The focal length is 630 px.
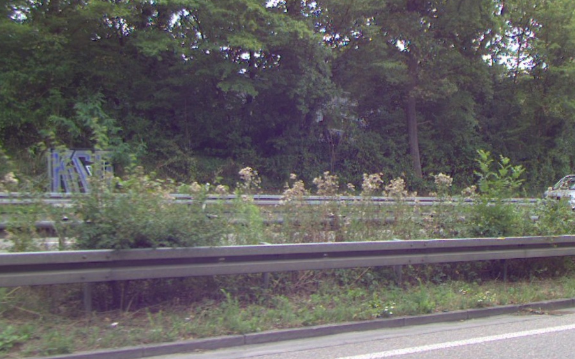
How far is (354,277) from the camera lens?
25.8ft

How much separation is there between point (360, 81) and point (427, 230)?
26923 millimetres

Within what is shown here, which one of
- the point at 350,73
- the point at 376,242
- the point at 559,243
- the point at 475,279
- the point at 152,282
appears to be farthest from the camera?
the point at 350,73

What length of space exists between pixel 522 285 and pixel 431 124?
84.5 feet

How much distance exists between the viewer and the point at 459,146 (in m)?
32.3

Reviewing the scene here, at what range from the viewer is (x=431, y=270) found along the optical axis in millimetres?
8602

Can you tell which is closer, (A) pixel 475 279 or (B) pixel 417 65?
(A) pixel 475 279

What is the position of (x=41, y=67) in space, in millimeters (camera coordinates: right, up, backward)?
(-8934, 3928, -23184)

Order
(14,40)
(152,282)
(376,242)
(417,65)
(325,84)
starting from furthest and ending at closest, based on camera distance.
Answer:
(417,65) > (325,84) > (14,40) > (376,242) > (152,282)

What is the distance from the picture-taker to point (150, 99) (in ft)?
82.2

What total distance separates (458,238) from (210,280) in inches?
136

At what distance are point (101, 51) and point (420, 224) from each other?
77.5 feet

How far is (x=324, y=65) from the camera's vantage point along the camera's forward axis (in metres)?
23.4

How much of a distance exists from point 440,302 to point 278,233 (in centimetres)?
212

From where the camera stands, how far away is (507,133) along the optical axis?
32.0 m

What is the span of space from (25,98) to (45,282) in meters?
17.2

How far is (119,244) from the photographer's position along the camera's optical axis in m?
6.26

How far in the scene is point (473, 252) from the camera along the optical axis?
9.22 meters

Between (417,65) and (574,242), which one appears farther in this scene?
(417,65)

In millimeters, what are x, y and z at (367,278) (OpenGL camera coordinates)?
(1010, -1202, -7878)

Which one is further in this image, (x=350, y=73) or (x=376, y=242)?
(x=350, y=73)

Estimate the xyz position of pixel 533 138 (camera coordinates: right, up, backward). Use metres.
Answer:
(13.46, 2.16, -34.08)

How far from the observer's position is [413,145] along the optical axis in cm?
3085
